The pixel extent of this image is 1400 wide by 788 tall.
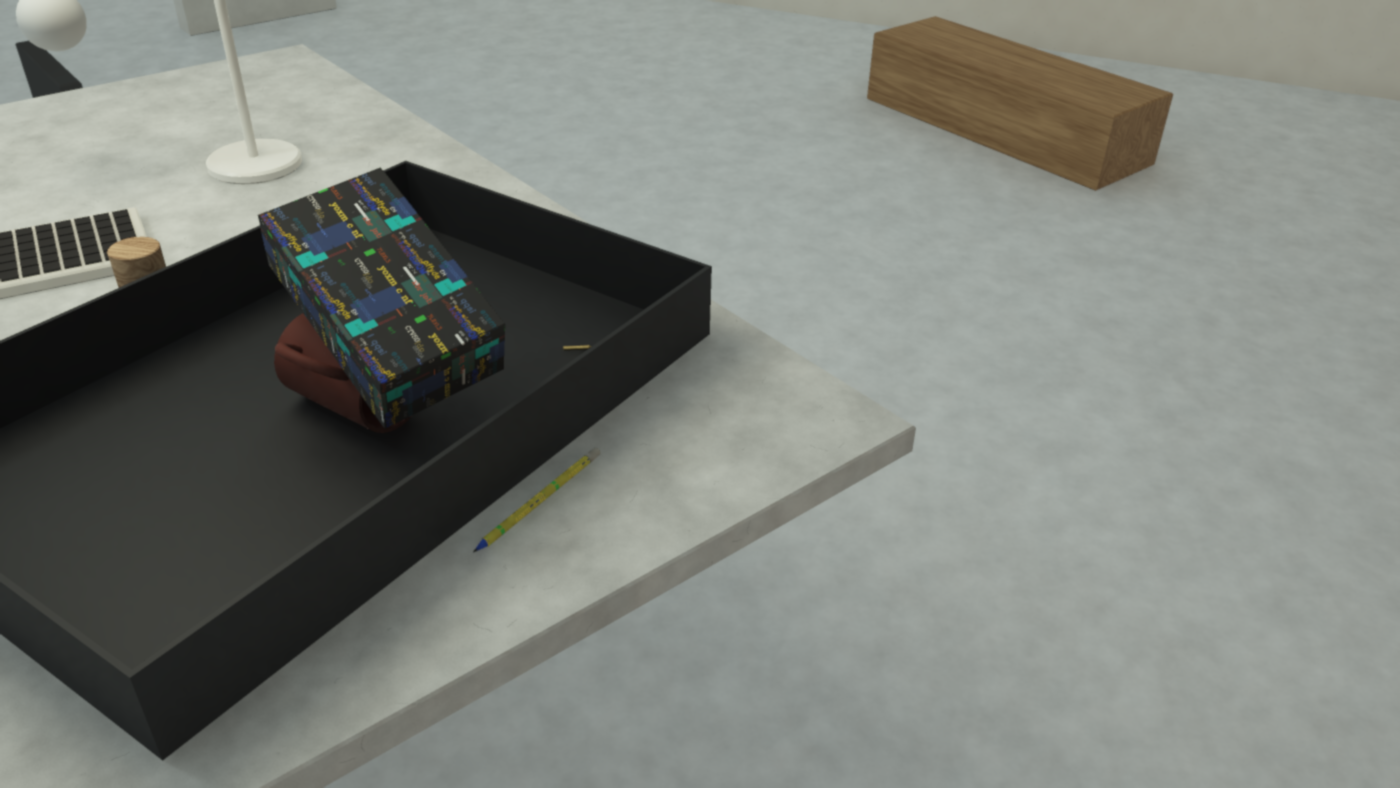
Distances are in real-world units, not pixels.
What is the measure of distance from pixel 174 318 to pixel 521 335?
0.319 metres

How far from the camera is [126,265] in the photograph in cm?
102.4

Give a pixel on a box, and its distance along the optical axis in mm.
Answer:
[383,295], 874 mm

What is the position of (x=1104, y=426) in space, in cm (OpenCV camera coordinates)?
(74.2, 6.0, 208.7)

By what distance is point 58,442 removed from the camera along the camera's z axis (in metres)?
0.938

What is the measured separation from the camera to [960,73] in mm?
3111

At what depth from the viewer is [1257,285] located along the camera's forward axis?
8.307 feet

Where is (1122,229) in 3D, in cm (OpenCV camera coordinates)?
(101.9, -39.7, 274.3)

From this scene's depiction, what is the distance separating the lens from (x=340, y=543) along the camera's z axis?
759mm

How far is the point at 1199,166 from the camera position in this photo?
3.061m

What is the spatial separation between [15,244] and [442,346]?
0.630 meters

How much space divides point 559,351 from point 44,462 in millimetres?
434

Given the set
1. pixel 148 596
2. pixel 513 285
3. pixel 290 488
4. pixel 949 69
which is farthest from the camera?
pixel 949 69

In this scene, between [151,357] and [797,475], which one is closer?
[797,475]

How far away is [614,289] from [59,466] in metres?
0.512

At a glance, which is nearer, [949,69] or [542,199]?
[542,199]

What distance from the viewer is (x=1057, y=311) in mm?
2420

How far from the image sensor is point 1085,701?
1.564m
